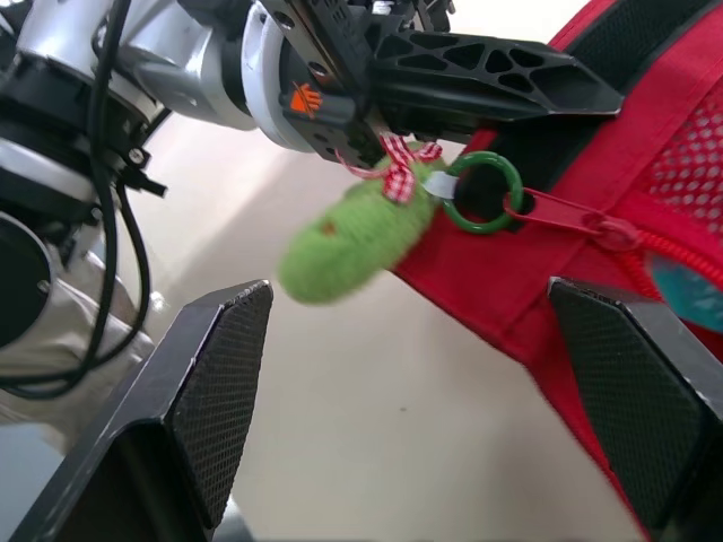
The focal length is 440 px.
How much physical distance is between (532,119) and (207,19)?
0.136 m

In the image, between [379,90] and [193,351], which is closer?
[193,351]

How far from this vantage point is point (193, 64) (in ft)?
0.593

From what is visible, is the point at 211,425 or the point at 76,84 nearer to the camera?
the point at 211,425

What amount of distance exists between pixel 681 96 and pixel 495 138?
0.049m

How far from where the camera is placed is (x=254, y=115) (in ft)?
0.569

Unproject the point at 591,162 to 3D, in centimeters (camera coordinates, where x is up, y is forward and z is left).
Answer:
(3.1, 12.2, -6.5)

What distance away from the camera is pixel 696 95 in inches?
4.48

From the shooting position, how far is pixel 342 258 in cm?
13.2

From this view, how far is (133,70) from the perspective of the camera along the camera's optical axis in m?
0.196

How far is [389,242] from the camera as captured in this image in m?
0.132

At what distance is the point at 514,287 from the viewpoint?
0.119m

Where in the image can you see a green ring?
(485, 193)

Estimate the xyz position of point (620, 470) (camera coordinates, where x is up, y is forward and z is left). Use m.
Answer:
(-0.034, 0.074, -0.045)

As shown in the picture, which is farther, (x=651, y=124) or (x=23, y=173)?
(x=23, y=173)

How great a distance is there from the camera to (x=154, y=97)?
211 mm

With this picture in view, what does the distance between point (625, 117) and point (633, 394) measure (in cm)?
8.8

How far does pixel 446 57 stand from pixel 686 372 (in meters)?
0.113
